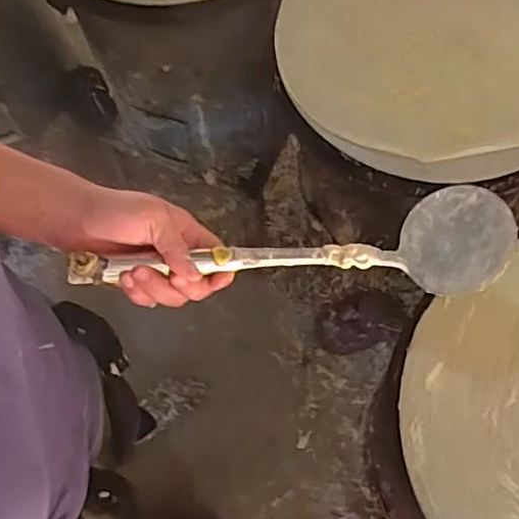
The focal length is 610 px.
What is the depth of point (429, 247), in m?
0.449
